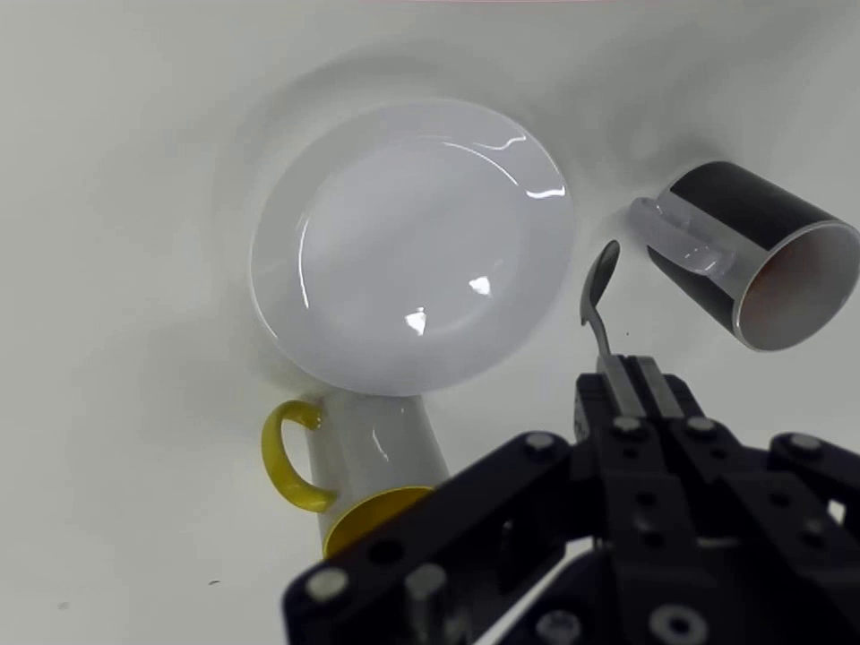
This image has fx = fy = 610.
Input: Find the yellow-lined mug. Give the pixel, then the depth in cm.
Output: (376, 447), 36 cm
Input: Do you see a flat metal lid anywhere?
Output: No.
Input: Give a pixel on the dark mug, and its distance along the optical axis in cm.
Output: (744, 245), 34 cm
